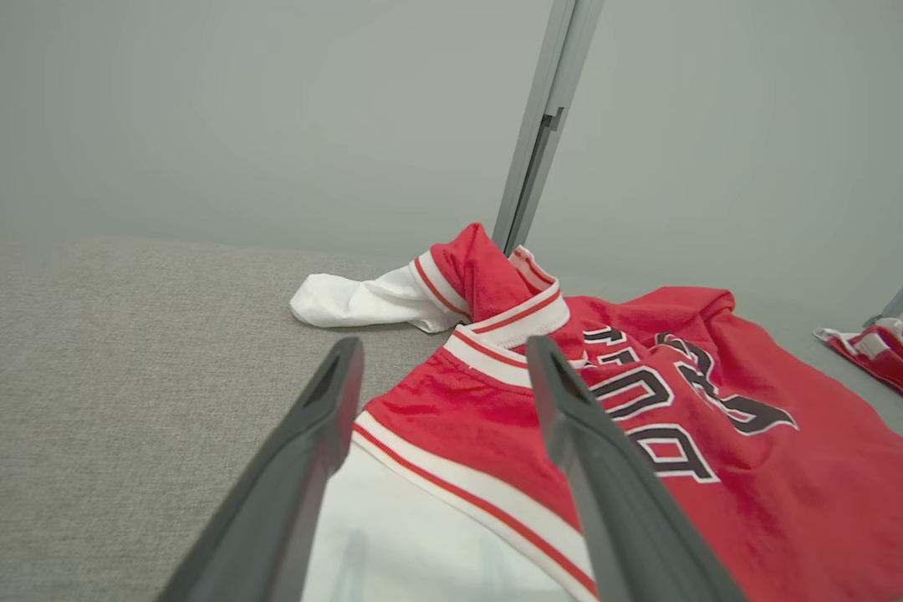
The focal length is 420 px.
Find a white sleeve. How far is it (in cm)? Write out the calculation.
Location: (334, 302)
Opposite edges: (296, 293), (432, 300)
Span in pixels = √((432 - 296)² + (300 - 293)²) = 136 px
Physical span ≈ 8.7 cm
Depth = focal length · physical span / span in pixels = 420 · 8.7 / 136 = 26.9 cm
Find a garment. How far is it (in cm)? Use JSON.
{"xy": [895, 349], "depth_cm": 35.7}
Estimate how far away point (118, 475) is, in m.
0.160
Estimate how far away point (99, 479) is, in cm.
15.8
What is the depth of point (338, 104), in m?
0.560
